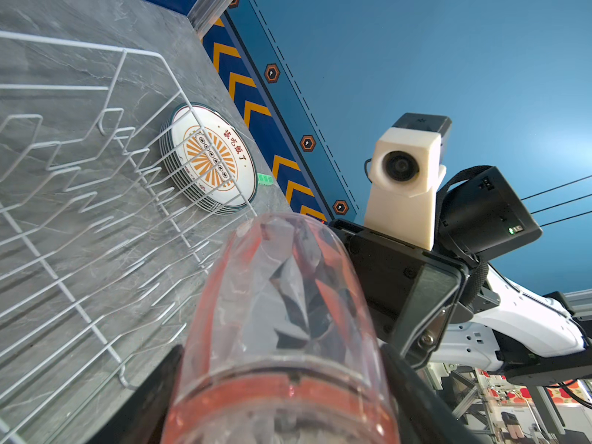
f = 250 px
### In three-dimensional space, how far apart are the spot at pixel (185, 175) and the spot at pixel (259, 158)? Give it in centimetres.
30.9

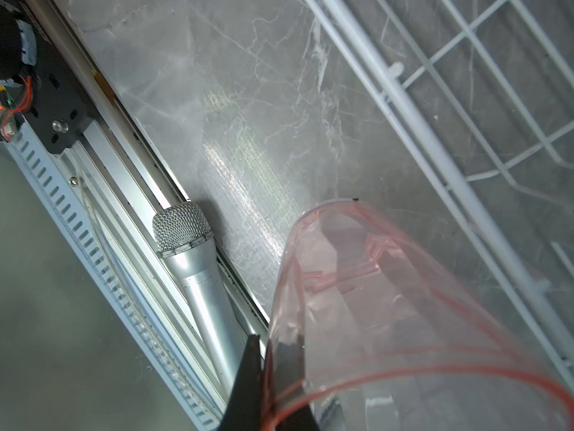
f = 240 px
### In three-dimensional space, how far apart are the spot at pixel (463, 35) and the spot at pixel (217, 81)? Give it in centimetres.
18.2

